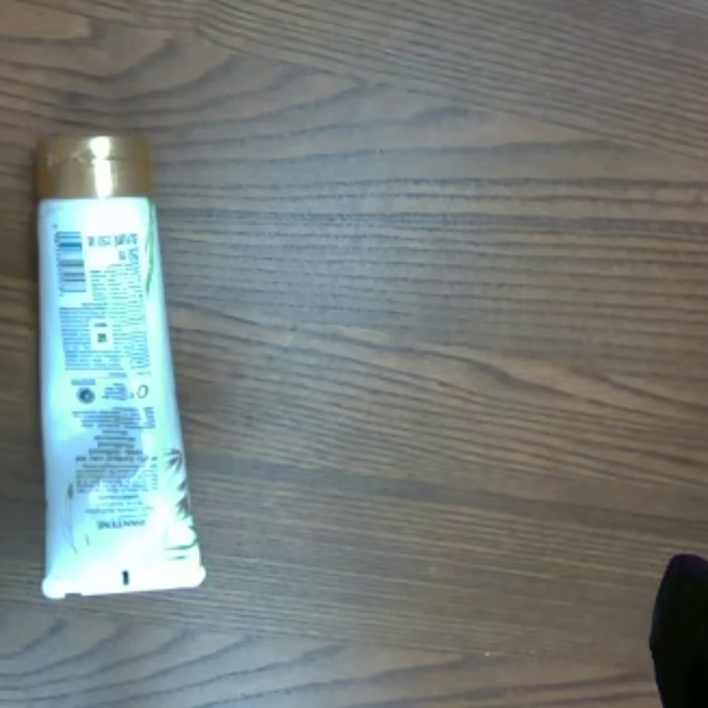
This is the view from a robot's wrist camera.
To move the barcode away from the middle of the image, do I slide it right or left?
a. left b. right
a

Plotting raw top-origin pixel (x, y) centers on a standard y-up chart, which point sits nearer the chart's top, the white tube or the barcode?
a. the barcode b. the white tube
b

Would someone who claims the white tube lies right of the image centre be mistaken?
a. no b. yes
b

Pulling the white tube to centre it in the picture: is the trailing edge its right or left side?
a. left b. right
a

